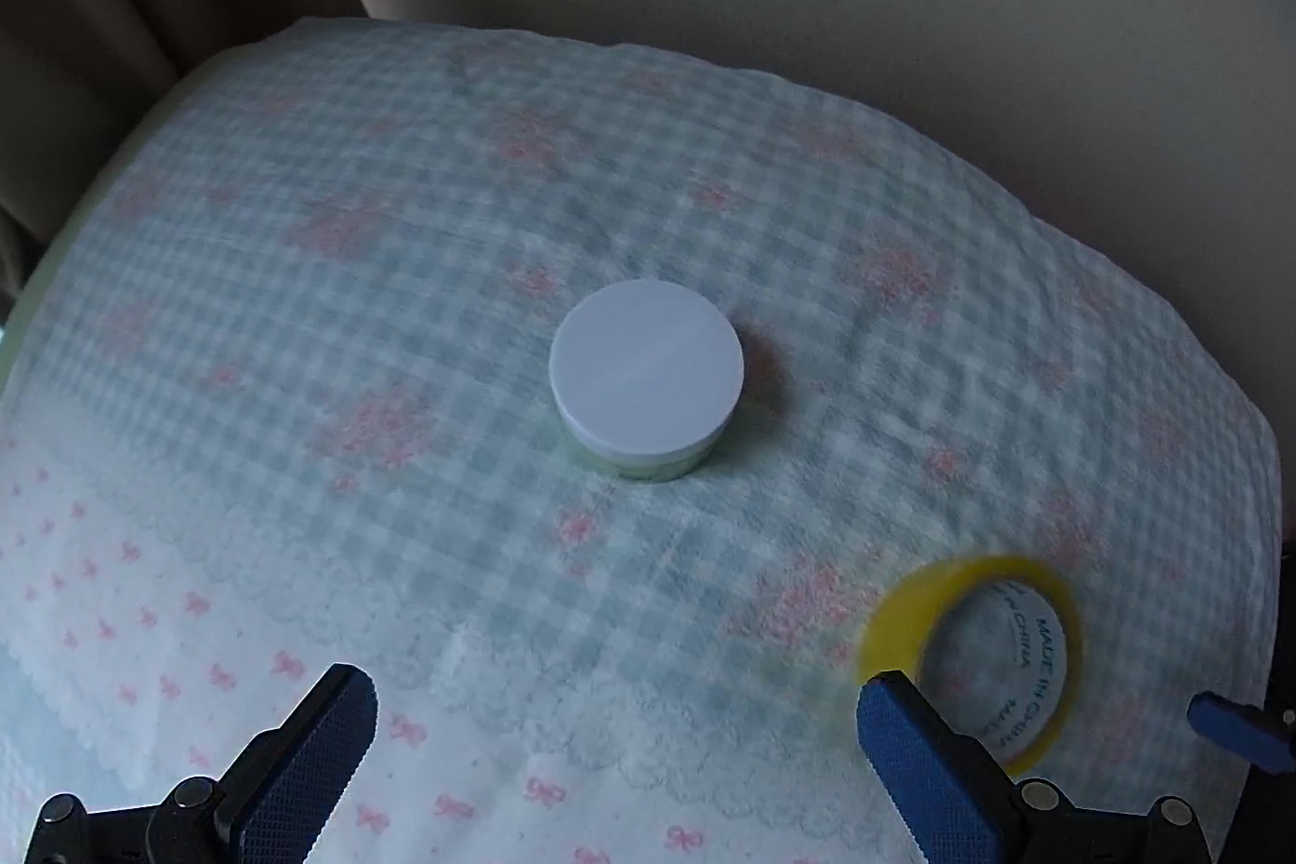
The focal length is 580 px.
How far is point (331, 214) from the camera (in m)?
0.241
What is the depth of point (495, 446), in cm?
22.5
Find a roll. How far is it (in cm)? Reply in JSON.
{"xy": [992, 647], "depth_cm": 21.2}
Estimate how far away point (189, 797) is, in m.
0.061
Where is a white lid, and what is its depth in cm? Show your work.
Location: (645, 389)
Endpoints: (555, 332), (729, 419)
Apparent size = sqrt((729 - 555)**2 + (419 - 332)**2) = 195 px
True size ~ 6.7 cm
Distance from the camera = focal length * true size / apparent size = 580 * 6.7 / 195 = 19.9 cm
